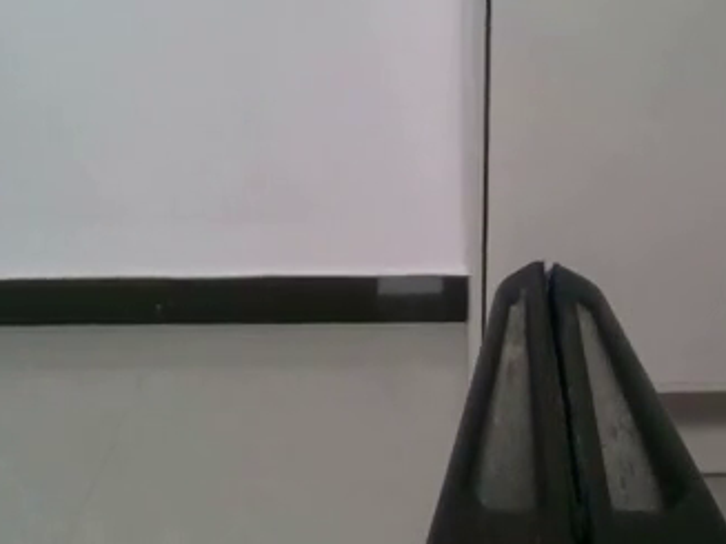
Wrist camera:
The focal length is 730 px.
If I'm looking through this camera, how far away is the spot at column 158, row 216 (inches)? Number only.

31.0

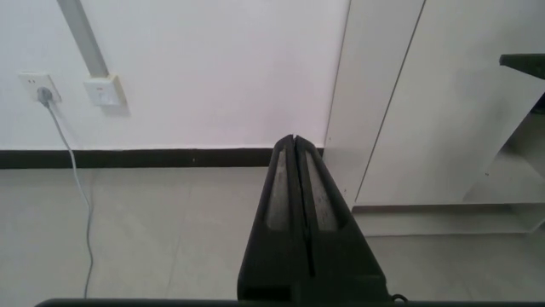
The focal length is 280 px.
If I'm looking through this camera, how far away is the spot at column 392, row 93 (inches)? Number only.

14.7

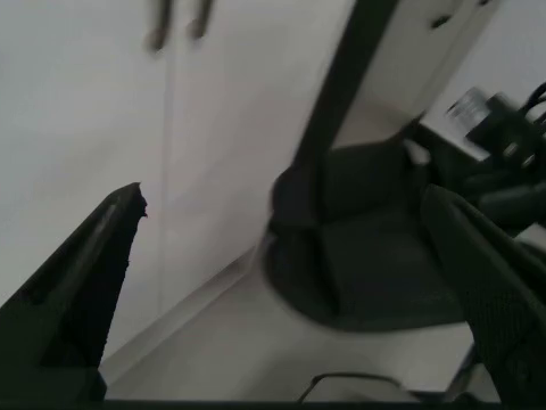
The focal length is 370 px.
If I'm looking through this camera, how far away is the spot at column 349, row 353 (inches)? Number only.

30.7

